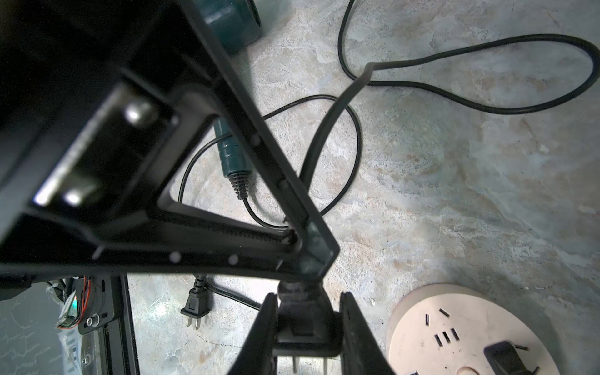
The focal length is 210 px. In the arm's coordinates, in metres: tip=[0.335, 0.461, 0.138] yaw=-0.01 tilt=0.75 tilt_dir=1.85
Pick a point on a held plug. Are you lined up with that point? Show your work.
Held plug: pixel (304, 331)
Going straight down, the gripper lands at: (305, 305)
Offset right in the image ≈ 0.004 m
Offset up in the image ≈ -0.004 m
Image right, in the arm's axes = (cos(yaw), sin(yaw)) = (cos(-0.01), sin(-0.01)) = (1.000, -0.010)
Image up, in the arm's axes = (-sin(yaw), cos(yaw)) = (0.010, 1.000)
Move = offset right * image right + offset up * image up = 0.004 * (1.000, -0.010) + (-0.004) * (0.010, 1.000) = (0.004, -0.004) m
Goal = tip + move = (0.335, 0.461) + (0.004, -0.004) = (0.339, 0.457) m
Distance to move = sqrt(0.004^2 + (-0.004)^2) = 0.006 m
Lined up (within 0.02 m)? 0.006 < 0.02, so yes
